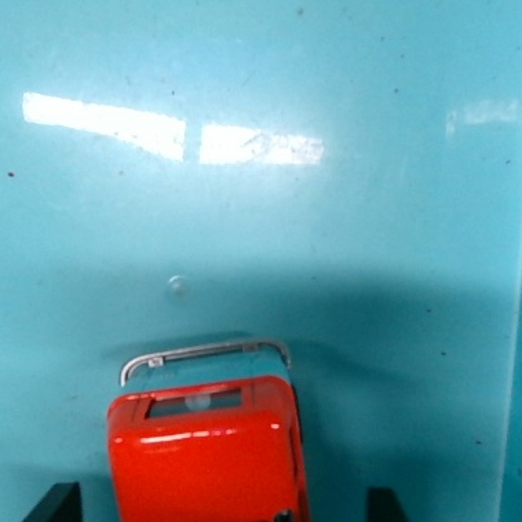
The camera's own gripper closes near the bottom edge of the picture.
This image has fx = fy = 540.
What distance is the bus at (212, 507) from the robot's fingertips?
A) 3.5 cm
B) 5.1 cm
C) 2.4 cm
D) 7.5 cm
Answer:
A
